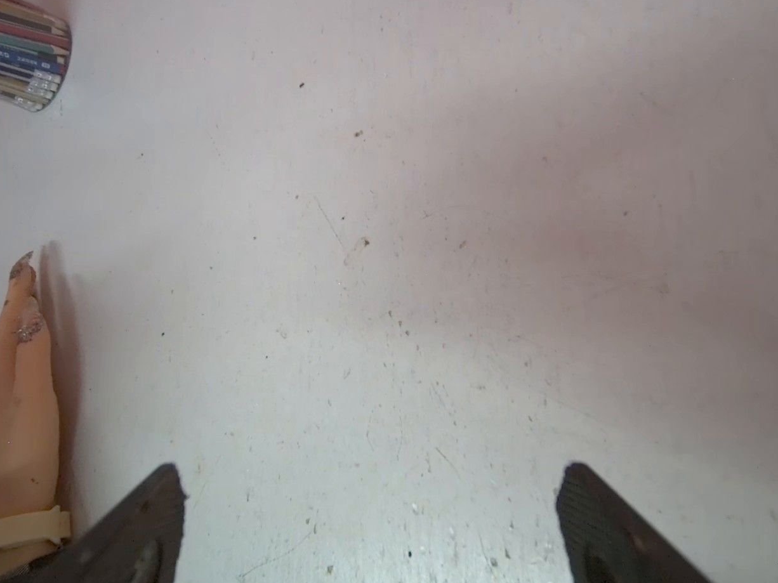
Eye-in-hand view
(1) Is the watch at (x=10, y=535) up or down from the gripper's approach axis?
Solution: down
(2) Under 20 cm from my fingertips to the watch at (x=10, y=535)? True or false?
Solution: false
